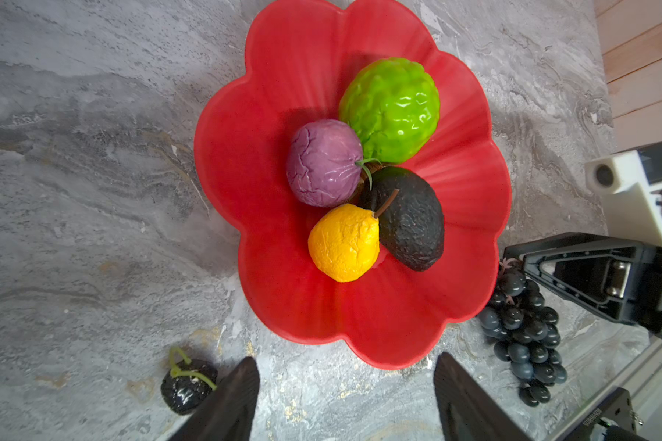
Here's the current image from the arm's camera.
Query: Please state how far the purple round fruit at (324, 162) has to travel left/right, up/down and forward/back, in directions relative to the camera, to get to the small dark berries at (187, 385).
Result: left by 8.2 centimetres / down by 12.7 centimetres / back by 0.9 centimetres
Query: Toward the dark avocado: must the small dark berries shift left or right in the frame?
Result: right
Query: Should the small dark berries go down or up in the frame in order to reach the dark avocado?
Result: up
